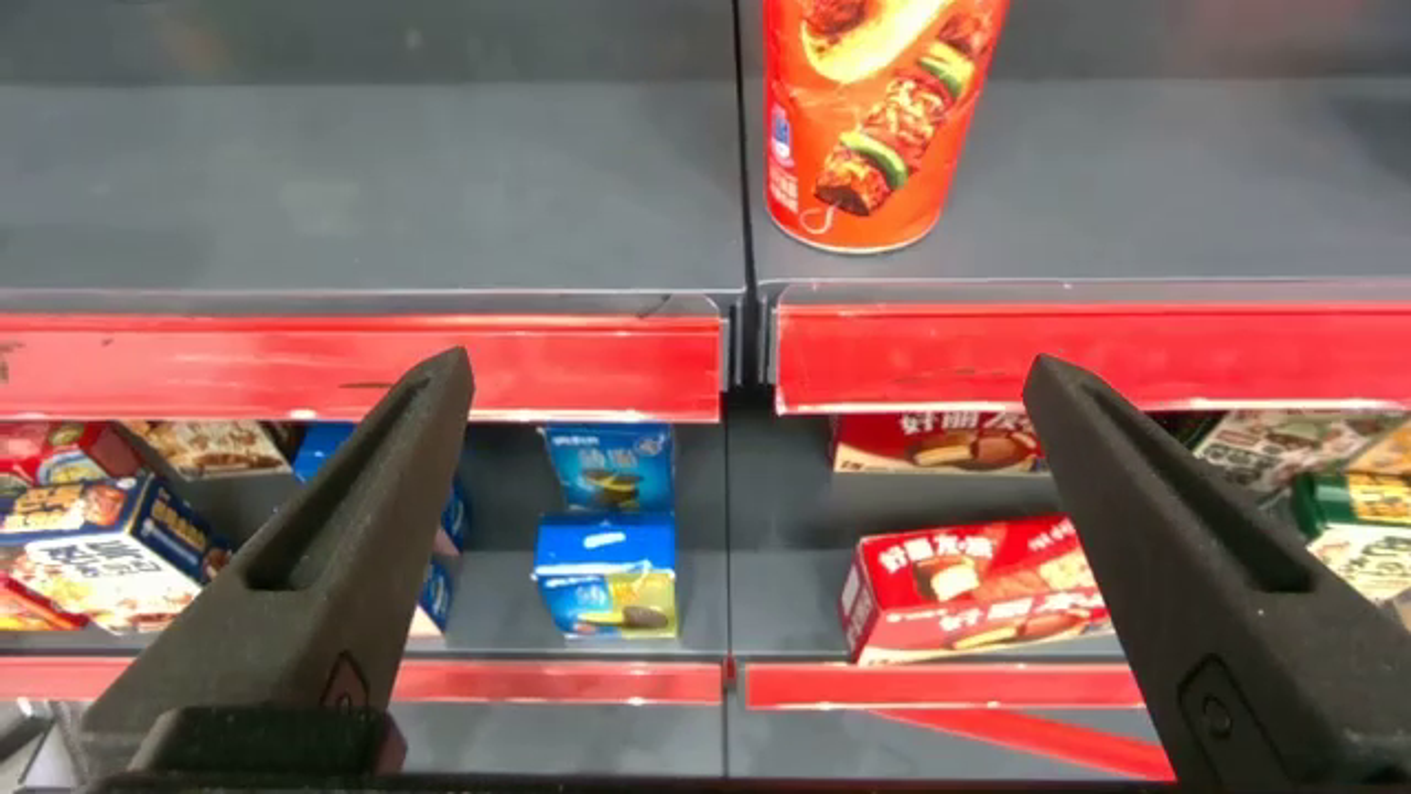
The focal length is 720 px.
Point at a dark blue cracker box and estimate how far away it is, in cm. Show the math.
Pixel: (609, 459)
Edge pixels: (556, 467), (673, 467)
Apparent size = 673 - 556 = 117 px
Actual size ≈ 8.3 cm
Depth = focal length × actual size / apparent size = 720 × 8.3 / 117 = 51.1 cm
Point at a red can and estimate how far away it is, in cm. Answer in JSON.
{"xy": [874, 62], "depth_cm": 20.4}
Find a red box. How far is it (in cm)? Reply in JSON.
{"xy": [949, 442], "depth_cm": 58.5}
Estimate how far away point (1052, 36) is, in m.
0.35
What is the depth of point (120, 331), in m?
0.25
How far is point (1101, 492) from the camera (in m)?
0.10
